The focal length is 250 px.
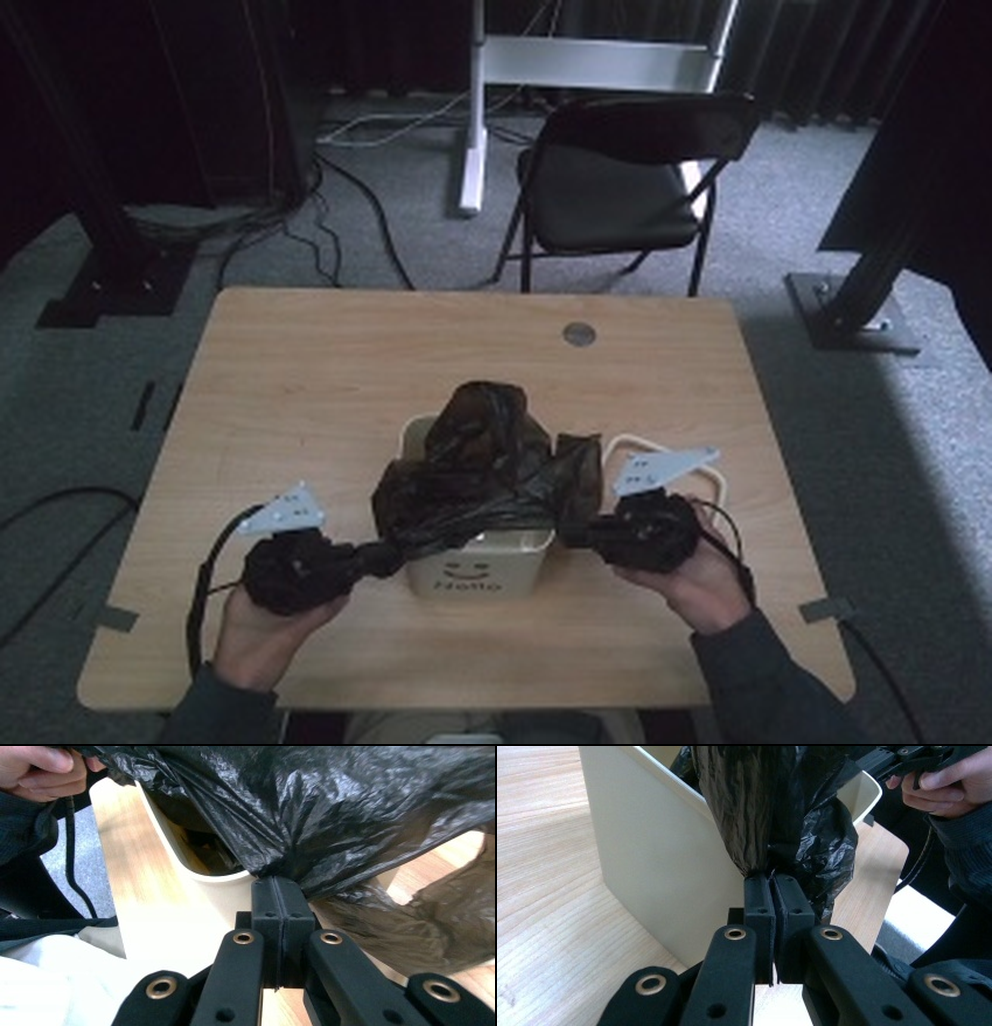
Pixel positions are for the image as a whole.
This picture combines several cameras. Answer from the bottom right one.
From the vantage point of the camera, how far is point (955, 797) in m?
0.244

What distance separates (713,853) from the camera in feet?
0.368

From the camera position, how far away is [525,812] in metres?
0.237

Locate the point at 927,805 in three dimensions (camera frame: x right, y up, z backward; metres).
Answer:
(0.188, 0.084, -0.259)

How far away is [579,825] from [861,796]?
0.262m

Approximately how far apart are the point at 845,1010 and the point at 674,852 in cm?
11.1

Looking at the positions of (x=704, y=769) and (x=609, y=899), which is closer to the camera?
(x=704, y=769)

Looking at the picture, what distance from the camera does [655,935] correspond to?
20.3 cm

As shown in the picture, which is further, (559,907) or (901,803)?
(901,803)

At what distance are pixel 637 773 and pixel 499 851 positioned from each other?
0.178 metres

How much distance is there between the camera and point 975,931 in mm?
375

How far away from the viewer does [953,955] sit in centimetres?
39.0

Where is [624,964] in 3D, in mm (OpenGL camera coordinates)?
(-88, -58, -186)

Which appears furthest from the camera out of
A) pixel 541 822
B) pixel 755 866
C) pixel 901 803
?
pixel 901 803

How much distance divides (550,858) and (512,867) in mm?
26

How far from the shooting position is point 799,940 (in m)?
0.078

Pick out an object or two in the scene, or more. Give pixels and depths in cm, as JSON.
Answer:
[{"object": "bag", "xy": [772, 803], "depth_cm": 8.1}, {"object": "bin wall", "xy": [661, 857], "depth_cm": 14.9}]

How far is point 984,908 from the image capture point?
0.358 meters
